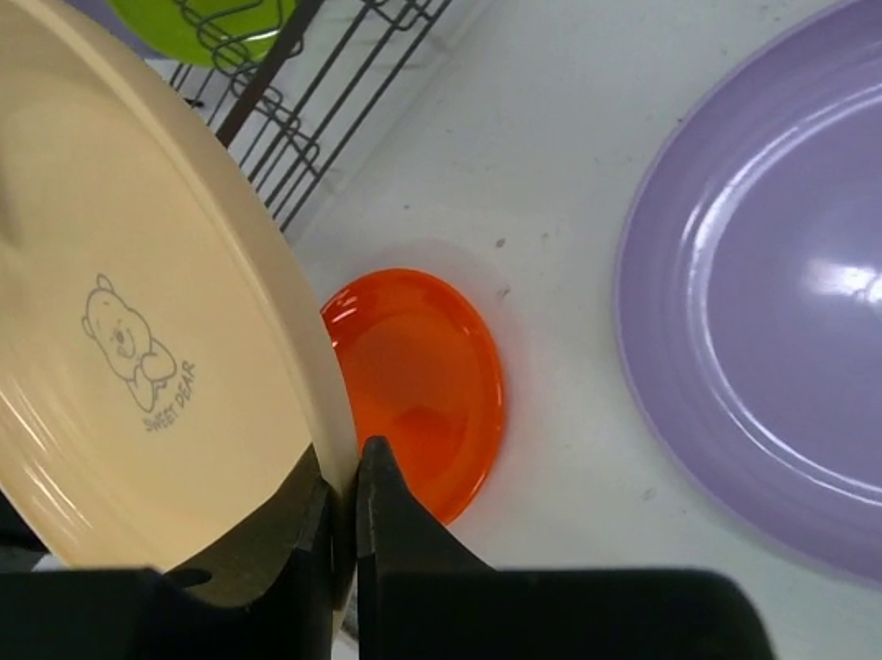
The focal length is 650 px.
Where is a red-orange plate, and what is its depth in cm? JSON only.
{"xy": [413, 346], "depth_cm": 36.3}
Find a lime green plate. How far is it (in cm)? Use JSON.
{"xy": [238, 9], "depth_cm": 43.1}
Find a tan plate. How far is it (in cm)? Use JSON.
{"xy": [115, 328], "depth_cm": 18.9}
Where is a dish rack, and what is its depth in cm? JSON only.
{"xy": [356, 58], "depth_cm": 42.0}
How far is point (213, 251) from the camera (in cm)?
14.4
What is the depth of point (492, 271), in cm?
34.0
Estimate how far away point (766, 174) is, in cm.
23.9
